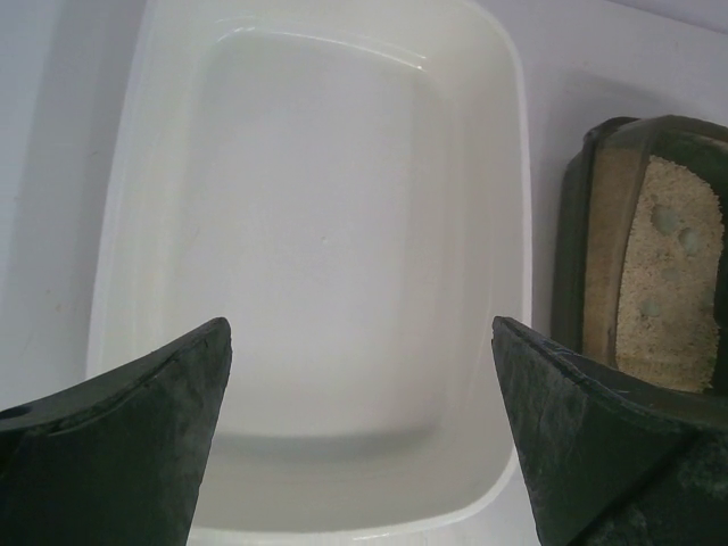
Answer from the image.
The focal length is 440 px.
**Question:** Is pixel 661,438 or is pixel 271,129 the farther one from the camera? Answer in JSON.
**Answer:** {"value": "pixel 271,129"}

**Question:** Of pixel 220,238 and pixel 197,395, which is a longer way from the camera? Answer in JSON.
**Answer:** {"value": "pixel 220,238"}

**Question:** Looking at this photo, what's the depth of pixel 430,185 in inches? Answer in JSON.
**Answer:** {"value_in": 18.3}

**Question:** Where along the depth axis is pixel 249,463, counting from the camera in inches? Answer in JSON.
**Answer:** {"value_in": 15.0}

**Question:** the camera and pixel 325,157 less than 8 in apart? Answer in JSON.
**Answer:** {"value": false}

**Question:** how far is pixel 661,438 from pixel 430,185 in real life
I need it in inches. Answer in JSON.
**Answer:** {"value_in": 16.4}

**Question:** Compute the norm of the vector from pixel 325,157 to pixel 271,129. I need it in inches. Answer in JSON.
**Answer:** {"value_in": 2.3}

